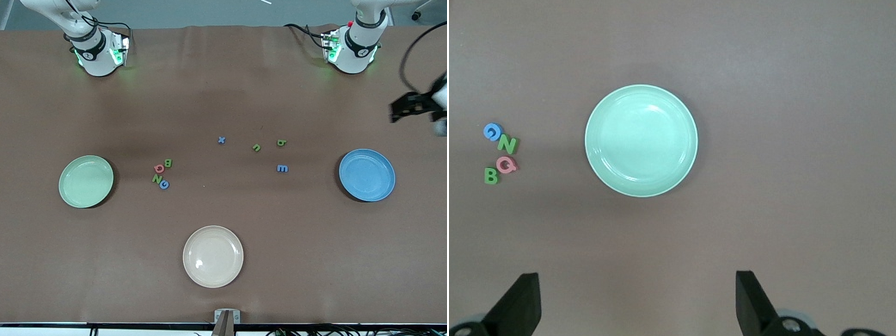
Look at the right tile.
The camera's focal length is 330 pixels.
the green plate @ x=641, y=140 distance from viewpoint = 0.602 m
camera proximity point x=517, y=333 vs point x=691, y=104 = point x=517, y=333
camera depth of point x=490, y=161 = 0.615 m
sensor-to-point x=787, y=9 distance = 0.559 m
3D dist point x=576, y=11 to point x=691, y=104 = 0.259 m
